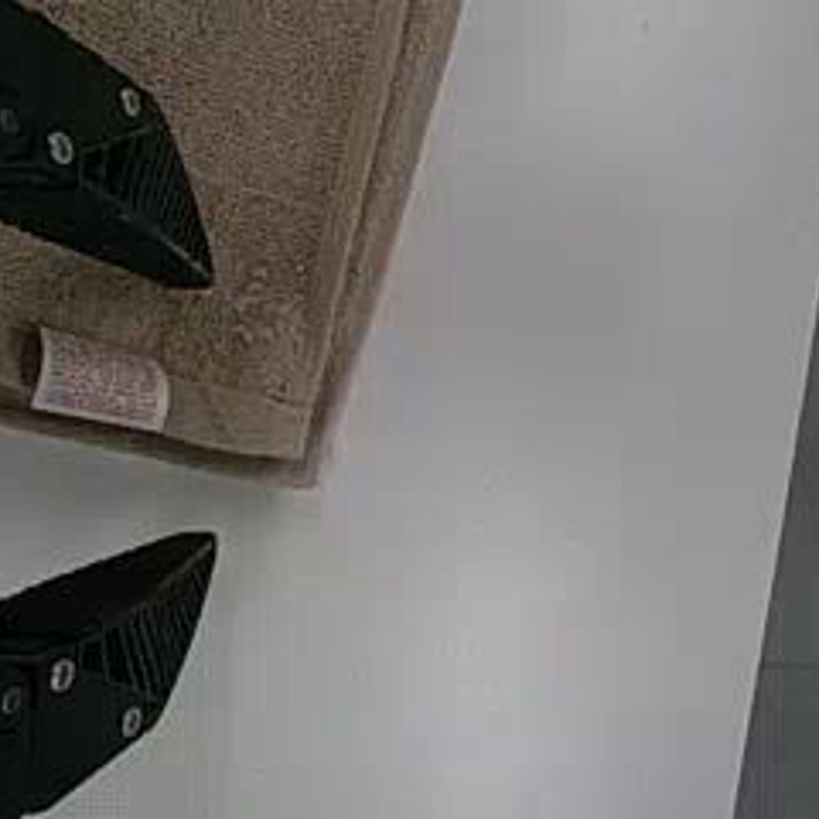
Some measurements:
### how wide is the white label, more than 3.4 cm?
No.

